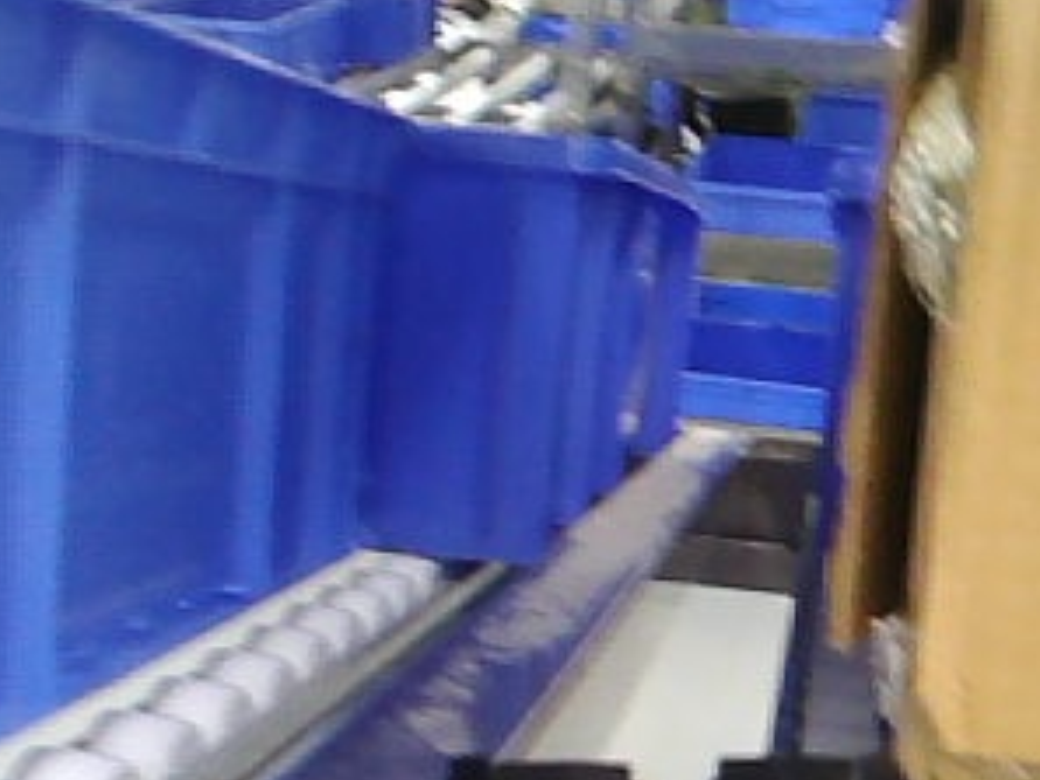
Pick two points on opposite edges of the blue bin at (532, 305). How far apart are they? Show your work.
Real span ≈ 16.1 cm
Edge pixels: (508, 559), (549, 138)
Span in pixels = √((549 − 508)² + (559 − 138)²) = 423 px
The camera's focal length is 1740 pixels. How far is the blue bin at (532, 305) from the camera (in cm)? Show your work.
Distance from the camera = focal length × real span ÷ span in pixels = 1740 × 16.1 ÷ 423 = 66.2 cm
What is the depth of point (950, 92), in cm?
33.8
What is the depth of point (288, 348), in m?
0.527
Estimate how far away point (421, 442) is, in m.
0.653
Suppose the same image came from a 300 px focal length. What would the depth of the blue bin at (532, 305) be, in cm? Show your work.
Distance from the camera = focal length × real span ÷ span in pixels = 300 × 16.1 ÷ 423 = 11.4 cm
